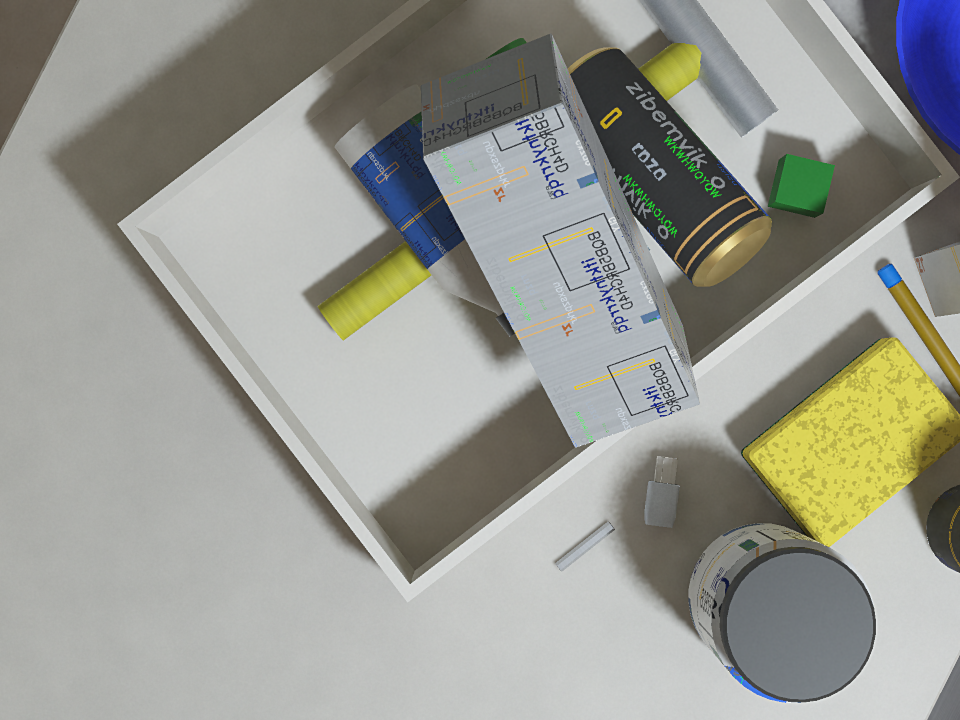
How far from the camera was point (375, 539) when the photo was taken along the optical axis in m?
0.994

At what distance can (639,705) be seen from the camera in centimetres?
106.8

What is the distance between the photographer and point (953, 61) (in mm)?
1067

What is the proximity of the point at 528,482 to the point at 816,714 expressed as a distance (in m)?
0.216

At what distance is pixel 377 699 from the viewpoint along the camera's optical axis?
1068mm

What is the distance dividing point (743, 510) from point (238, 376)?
1.003ft

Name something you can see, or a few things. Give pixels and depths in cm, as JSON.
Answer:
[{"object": "plug", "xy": [662, 494], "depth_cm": 105.6}, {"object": "can", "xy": [669, 172], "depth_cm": 94.7}]

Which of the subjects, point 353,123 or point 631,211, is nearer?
point 631,211

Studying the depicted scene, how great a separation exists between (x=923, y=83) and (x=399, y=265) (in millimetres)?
318

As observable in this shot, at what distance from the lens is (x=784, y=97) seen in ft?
3.507

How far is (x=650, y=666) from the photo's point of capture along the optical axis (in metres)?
1.068

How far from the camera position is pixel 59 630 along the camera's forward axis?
1069 millimetres

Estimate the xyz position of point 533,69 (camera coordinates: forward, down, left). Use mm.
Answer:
(879, -140, -26)

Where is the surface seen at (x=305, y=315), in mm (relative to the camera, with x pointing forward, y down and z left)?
(1068, -26, 102)

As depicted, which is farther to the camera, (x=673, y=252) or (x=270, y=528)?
(x=270, y=528)

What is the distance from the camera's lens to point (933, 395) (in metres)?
1.033

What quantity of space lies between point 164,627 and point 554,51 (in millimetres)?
419

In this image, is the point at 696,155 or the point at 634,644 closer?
the point at 696,155
